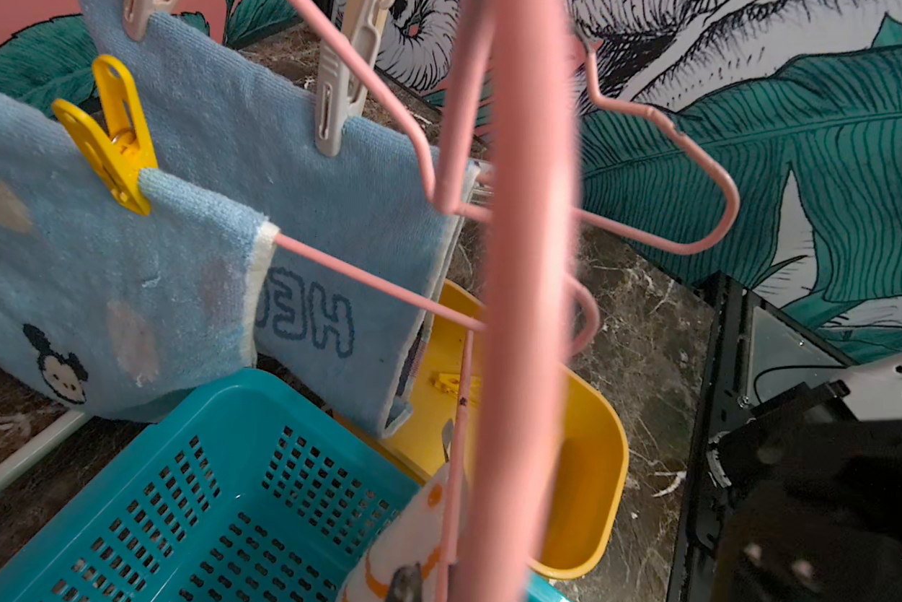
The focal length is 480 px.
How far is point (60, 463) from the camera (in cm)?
32.9
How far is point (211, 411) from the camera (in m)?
0.281
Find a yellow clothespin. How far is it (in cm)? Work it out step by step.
Location: (116, 154)
Opposite edges: (87, 160), (145, 120)
Span in pixels = √((145 - 87)² + (160 - 120)²) = 70 px
Actual span ≈ 2.3 cm
Depth = focal length · actual span / span in pixels = 480 · 2.3 / 70 = 15.8 cm
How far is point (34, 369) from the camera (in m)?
0.304
